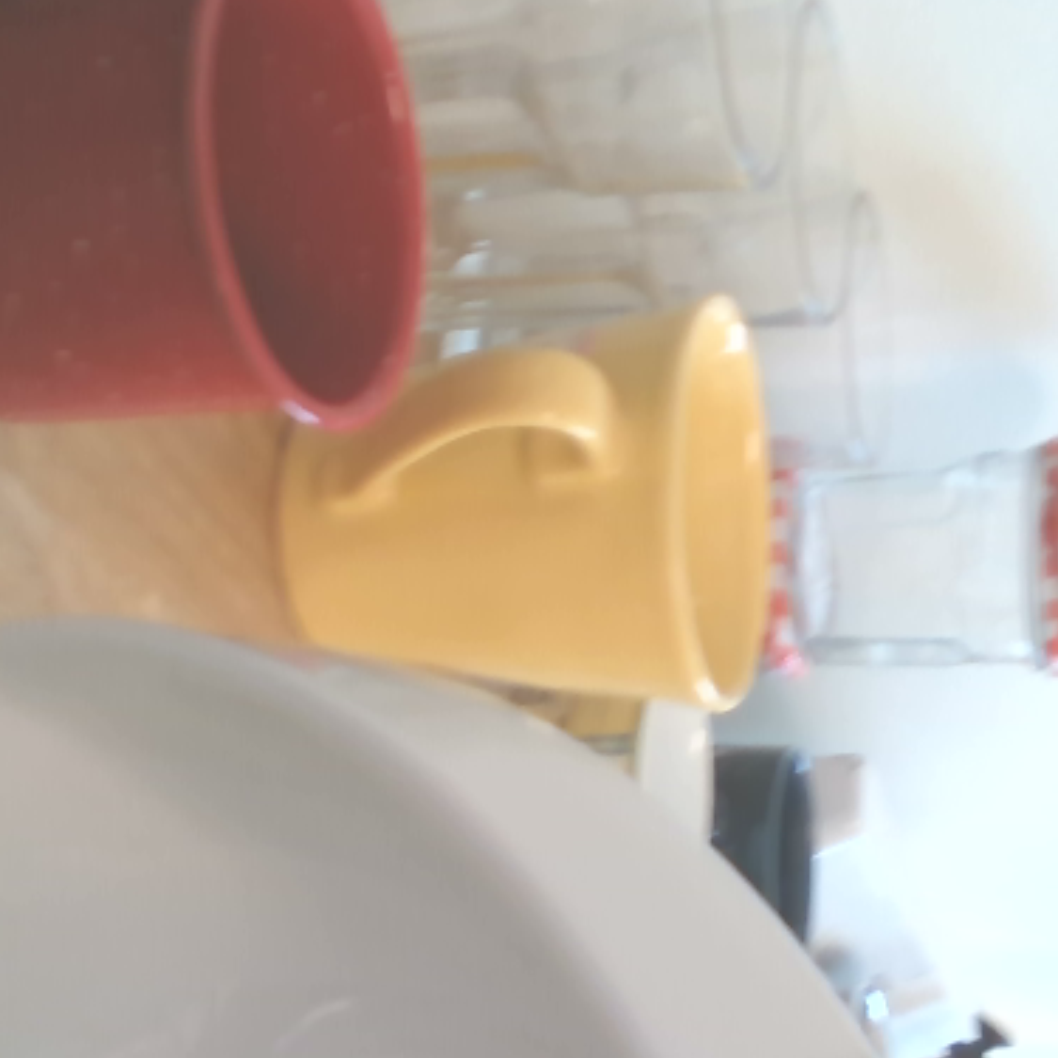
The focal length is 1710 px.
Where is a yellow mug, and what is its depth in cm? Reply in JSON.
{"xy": [537, 517], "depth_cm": 40.4}
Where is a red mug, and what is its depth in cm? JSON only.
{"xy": [136, 187], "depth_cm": 27.1}
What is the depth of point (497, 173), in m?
0.41
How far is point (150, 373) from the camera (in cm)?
29.3
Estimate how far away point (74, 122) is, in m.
0.28
